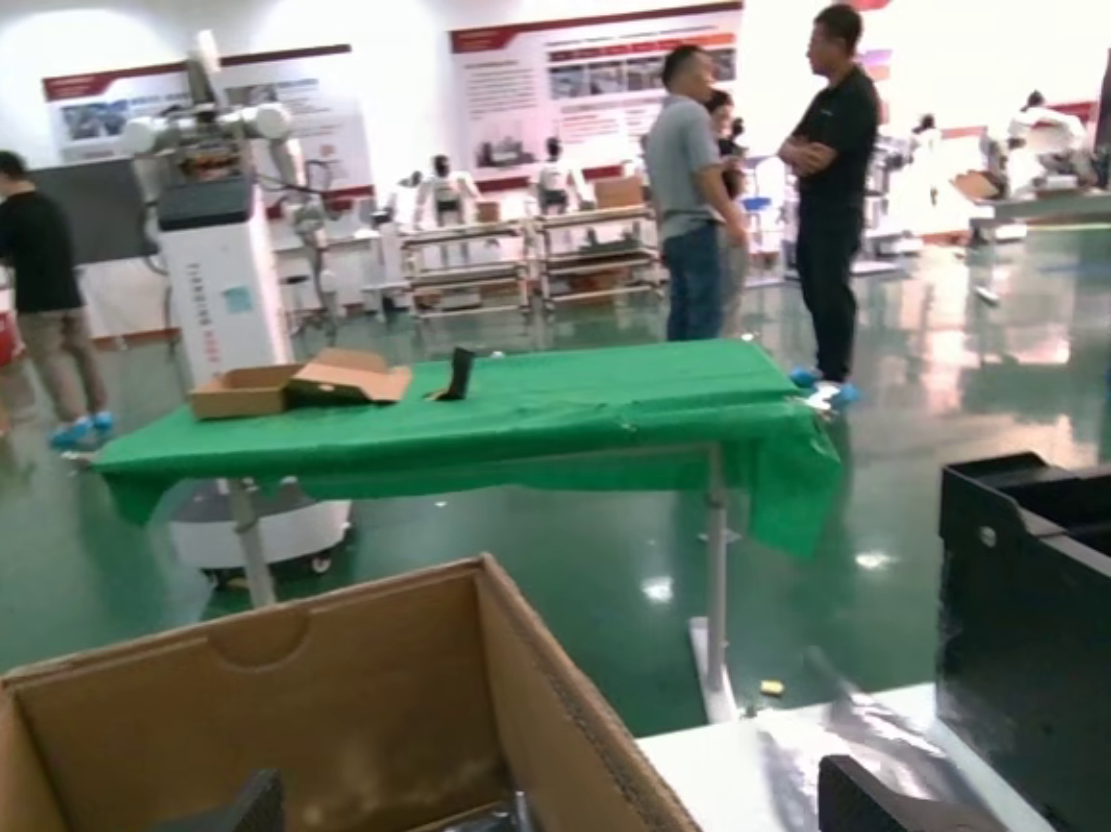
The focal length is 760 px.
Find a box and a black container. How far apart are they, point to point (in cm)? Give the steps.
Box: at (412, 696), depth ≈ 38.5 cm
Black container: at (1023, 663), depth ≈ 37.9 cm
Difference across the image ≈ 31.1 cm
Depth difference = 38.5 - 37.9 = 0.6 cm
Straight-line distance = √(difference across the image² + depth difference²) = √(31.1² + 0.6²) = 31.1 cm
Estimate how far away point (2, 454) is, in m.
3.820
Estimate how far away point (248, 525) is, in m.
1.433
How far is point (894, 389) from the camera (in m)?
3.322
